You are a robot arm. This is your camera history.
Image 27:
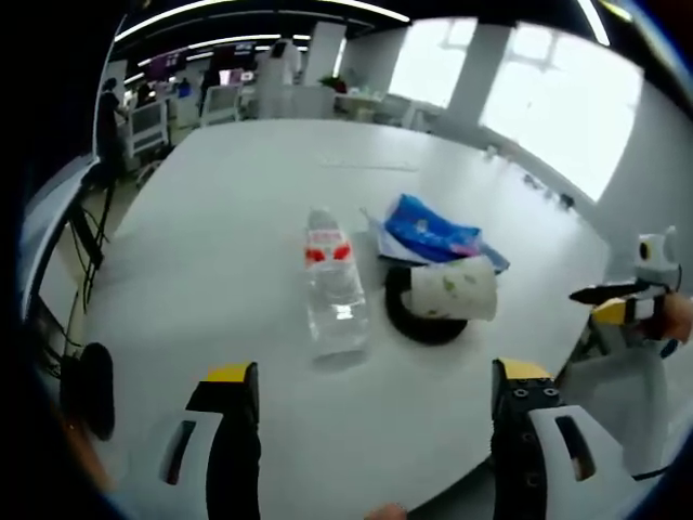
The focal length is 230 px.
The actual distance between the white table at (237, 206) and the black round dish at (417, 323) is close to 32.0 centimeters.
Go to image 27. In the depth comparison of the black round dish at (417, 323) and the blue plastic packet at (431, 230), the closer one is the black round dish.
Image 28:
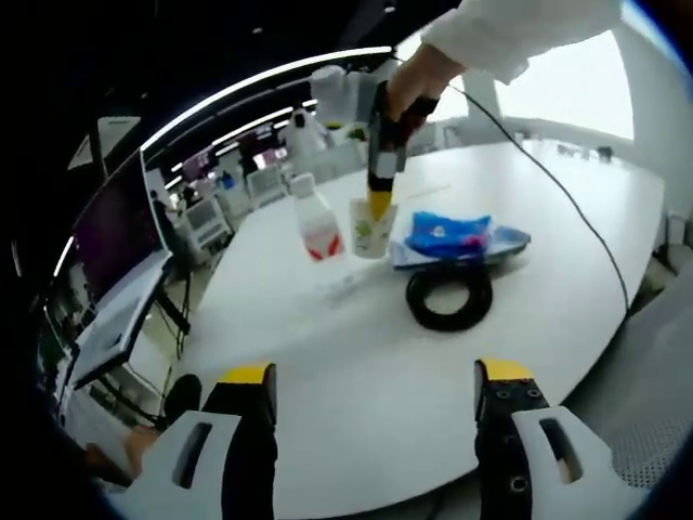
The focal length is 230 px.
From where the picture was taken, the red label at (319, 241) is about 29.6 centimeters away.
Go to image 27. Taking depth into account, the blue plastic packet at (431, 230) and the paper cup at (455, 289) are 14.3 centimeters apart.
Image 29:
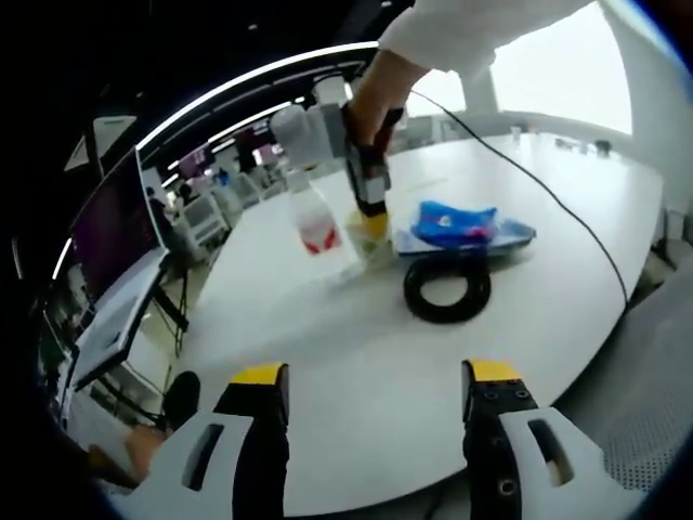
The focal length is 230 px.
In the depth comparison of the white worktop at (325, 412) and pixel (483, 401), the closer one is pixel (483, 401).
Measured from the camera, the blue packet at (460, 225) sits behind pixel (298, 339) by 5.1 centimeters.
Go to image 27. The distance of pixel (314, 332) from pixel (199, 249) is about 19.7 centimeters.
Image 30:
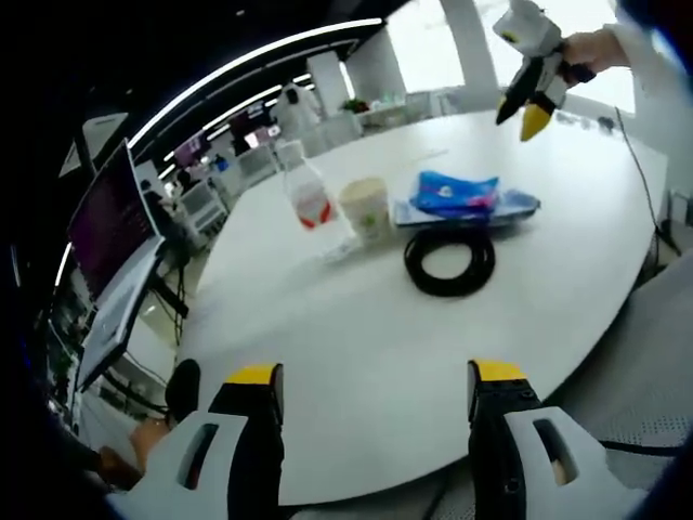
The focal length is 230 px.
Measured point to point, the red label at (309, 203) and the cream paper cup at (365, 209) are 7.4 centimeters apart.
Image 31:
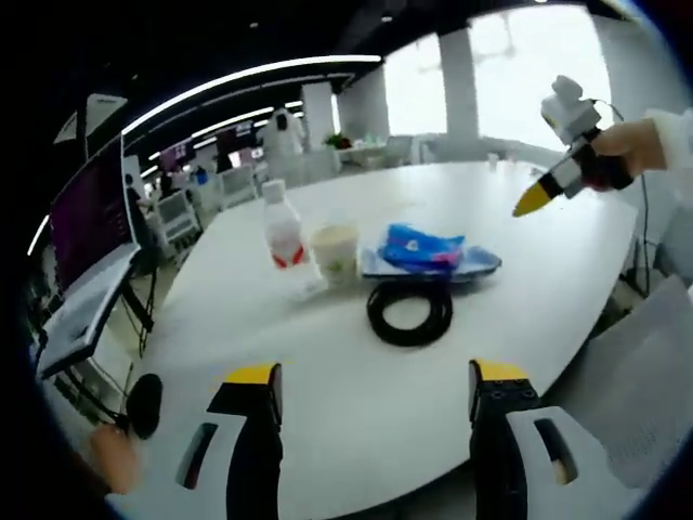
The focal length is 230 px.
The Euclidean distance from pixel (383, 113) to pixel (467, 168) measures 395.4 centimeters.
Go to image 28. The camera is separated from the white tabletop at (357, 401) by 20.0 centimeters.
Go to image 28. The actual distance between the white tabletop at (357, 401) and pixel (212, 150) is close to 378.8 centimeters.
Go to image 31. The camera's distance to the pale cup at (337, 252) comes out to 31.2 centimeters.
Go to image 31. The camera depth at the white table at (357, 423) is 17.9 centimeters.
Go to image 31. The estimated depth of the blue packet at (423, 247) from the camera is 36.9 centimeters.
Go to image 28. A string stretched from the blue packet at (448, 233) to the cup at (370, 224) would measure 12.9 centimeters.
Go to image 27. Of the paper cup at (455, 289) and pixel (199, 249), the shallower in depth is the paper cup at (455, 289).
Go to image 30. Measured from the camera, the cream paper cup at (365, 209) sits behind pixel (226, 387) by 21.9 centimeters.
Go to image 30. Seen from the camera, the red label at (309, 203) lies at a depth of 27.1 centimeters.
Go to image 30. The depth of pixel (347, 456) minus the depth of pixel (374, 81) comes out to -394.8 centimeters.
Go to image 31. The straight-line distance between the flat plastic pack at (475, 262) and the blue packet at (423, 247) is 8.9 centimeters.
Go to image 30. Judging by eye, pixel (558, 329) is 16.0 centimeters from the camera.
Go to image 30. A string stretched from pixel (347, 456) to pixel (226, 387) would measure 13.0 centimeters.
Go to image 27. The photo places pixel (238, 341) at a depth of 18.3 centimeters.
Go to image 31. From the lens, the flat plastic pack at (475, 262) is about 33.2 centimeters away.
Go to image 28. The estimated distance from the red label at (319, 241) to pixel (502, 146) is 135.9 centimeters.
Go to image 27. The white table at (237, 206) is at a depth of 32.0 centimeters.
